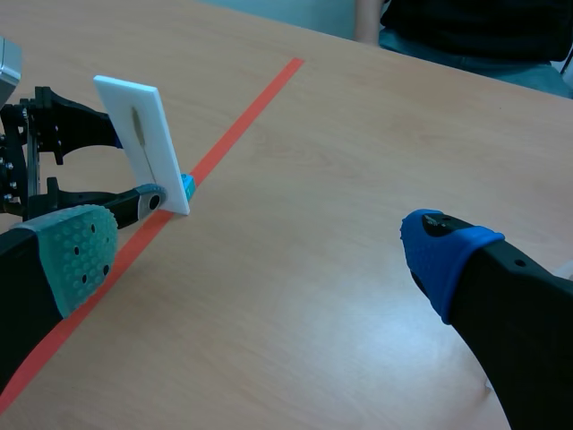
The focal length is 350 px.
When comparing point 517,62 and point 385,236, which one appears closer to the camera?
point 385,236

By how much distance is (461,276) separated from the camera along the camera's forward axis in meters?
0.09

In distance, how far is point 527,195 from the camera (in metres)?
0.40

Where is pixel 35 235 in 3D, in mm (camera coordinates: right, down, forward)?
(-62, 5, 83)

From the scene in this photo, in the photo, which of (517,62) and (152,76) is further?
(517,62)

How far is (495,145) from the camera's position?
1.466ft

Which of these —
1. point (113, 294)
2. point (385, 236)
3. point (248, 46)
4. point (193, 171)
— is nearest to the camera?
point (113, 294)

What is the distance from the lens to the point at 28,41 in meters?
0.55

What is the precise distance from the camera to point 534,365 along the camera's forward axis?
7.1 cm

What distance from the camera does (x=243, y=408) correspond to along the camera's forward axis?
0.26 meters

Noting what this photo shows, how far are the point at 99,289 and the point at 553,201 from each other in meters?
0.49

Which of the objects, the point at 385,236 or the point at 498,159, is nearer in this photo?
the point at 385,236

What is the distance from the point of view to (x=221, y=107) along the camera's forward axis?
471 millimetres

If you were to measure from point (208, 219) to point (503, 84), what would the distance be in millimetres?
485

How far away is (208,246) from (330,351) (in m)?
0.15

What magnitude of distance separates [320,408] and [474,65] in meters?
0.77

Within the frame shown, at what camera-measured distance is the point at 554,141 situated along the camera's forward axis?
1.495 feet

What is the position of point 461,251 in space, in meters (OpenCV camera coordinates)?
(0.044, 0.010, 0.091)

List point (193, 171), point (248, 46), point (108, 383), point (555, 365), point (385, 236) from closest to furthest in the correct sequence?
1. point (555, 365)
2. point (108, 383)
3. point (385, 236)
4. point (193, 171)
5. point (248, 46)

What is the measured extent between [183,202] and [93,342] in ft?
0.47

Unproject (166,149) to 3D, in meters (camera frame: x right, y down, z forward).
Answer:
(-0.106, -0.054, 0.292)

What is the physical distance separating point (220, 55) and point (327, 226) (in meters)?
0.35

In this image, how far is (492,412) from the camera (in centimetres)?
26.8
